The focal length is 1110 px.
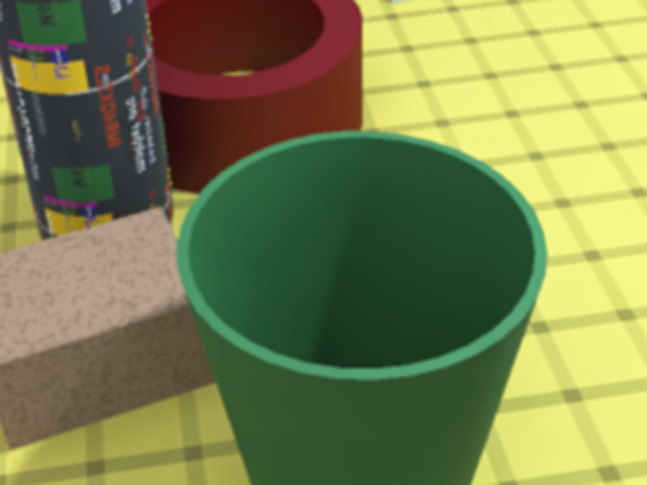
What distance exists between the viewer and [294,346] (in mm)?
345

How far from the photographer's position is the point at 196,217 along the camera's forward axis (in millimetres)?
287

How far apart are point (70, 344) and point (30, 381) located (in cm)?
1.8

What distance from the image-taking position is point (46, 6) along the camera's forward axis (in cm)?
33.9

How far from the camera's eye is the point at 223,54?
0.506m

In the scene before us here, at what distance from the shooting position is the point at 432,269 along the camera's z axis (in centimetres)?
32.8

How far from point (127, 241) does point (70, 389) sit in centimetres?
5.2

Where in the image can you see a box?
[83, 326]

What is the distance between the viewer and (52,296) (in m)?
0.348

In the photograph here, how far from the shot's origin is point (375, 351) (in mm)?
353

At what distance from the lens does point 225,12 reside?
492mm

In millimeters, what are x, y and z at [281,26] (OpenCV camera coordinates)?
(-19, -97, 493)

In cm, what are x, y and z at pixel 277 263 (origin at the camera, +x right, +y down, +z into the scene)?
(-1.4, 0.6, 32.6)
